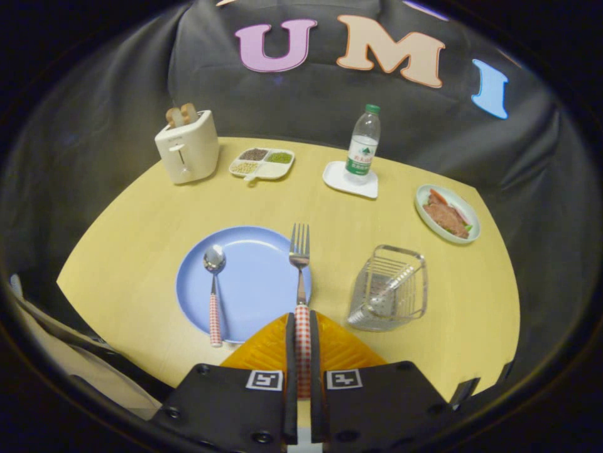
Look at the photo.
What's the straight distance from pixel 479,206 over to pixel 415,199, in meters? Reply in plain English. The actual distance between pixel 479,206 and pixel 415,199 is close to 0.311m.
Say the depth of pixel 252,145. (in meters) Reply in plain English. By my estimate, pixel 252,145 is 0.635m from the camera.
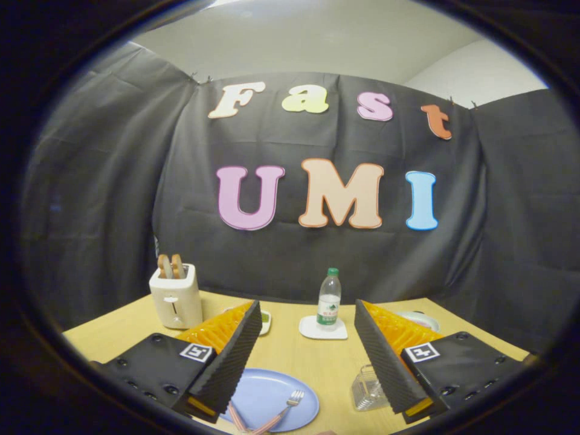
What's the straight distance from pixel 455,304 over to pixel 291,281, in meters? Reply in plain English. The actual distance between pixel 455,304 and pixel 291,281 is close to 0.864m.
Say the depth of pixel 238,163. (in meters) Reply in plain English. By my estimate, pixel 238,163 is 0.816m from the camera.
